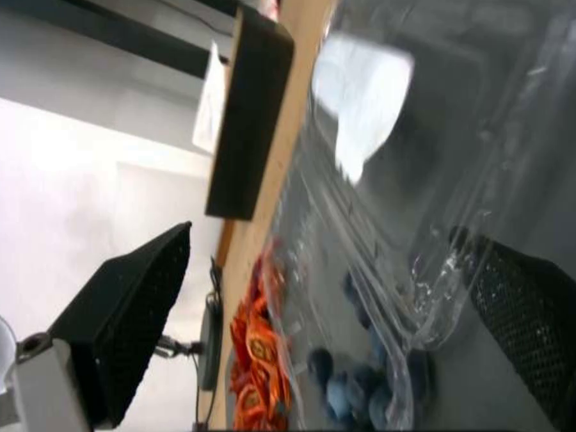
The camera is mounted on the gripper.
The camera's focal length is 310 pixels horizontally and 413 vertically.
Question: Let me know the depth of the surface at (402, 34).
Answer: 202 millimetres

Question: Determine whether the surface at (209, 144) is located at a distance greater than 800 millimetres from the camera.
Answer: no

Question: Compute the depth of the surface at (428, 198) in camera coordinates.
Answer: 165 millimetres

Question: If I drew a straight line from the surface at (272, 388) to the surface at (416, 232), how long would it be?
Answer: 198 millimetres

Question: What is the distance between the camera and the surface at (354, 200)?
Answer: 232 millimetres

